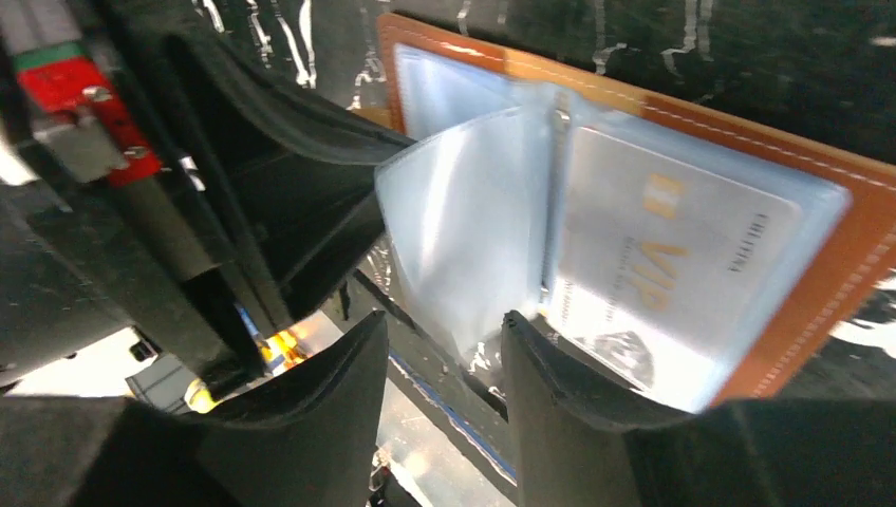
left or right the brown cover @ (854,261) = right
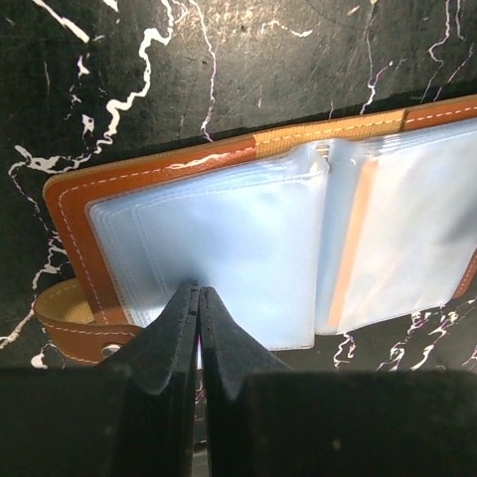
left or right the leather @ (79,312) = left
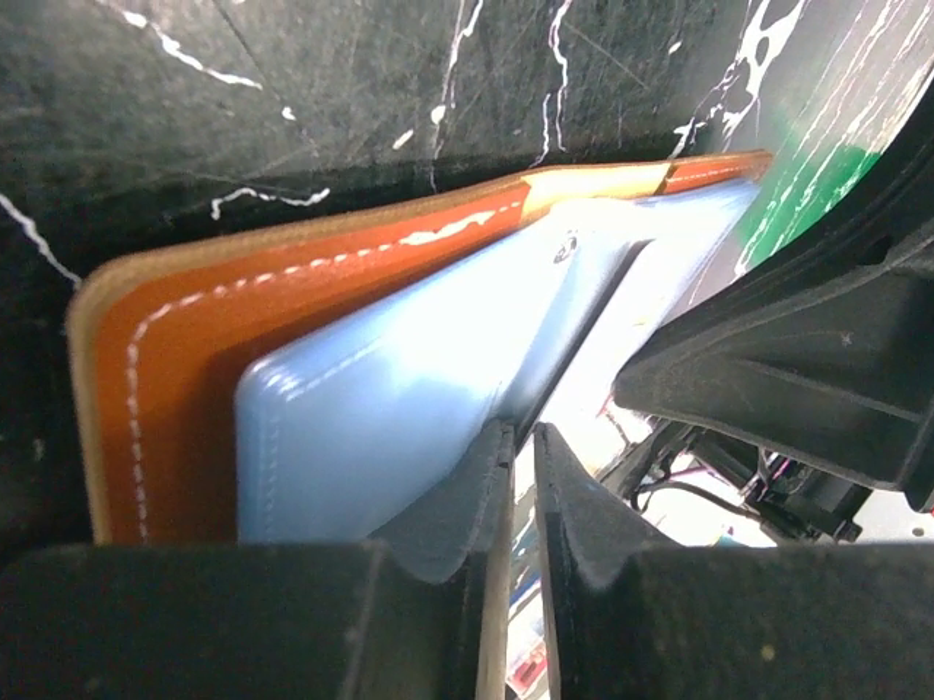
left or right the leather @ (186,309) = left
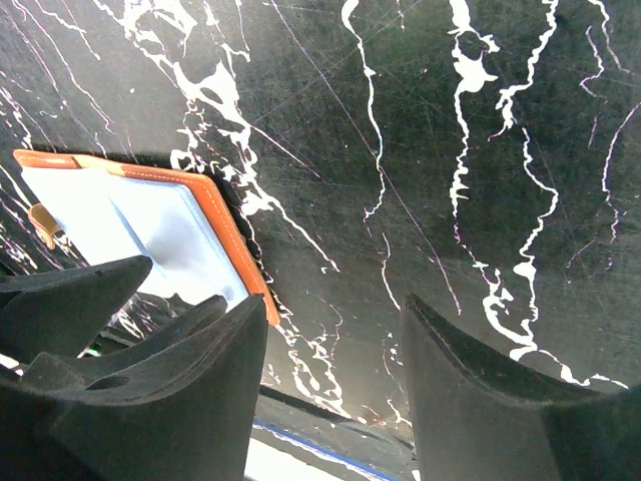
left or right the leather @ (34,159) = left
